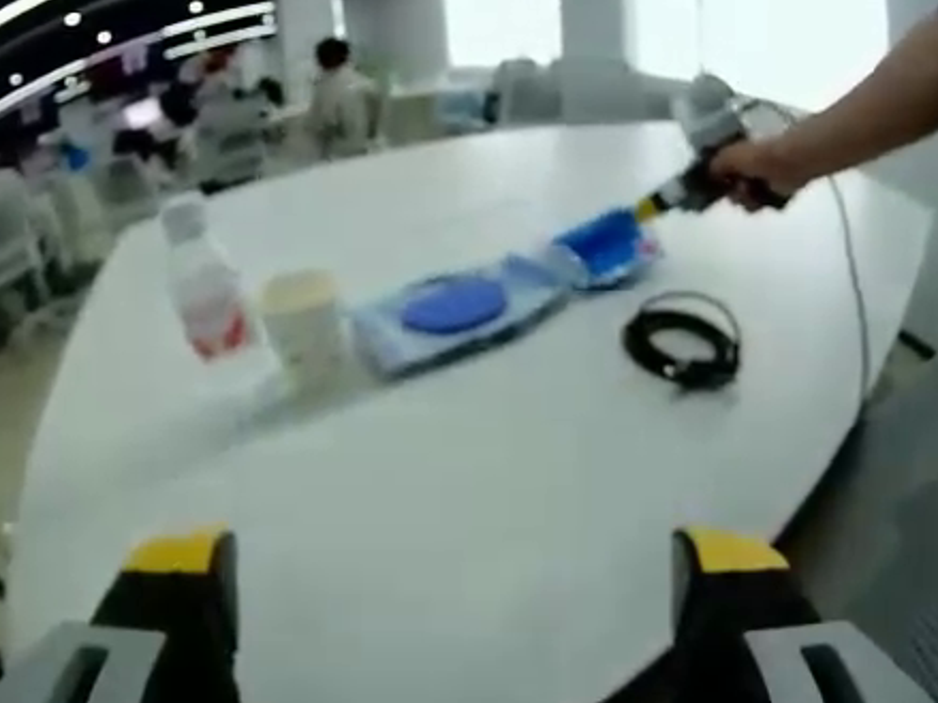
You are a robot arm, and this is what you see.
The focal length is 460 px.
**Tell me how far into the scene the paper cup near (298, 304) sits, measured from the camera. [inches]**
12 inches

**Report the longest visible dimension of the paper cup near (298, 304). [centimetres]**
10 centimetres

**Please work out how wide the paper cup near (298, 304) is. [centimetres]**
6 centimetres

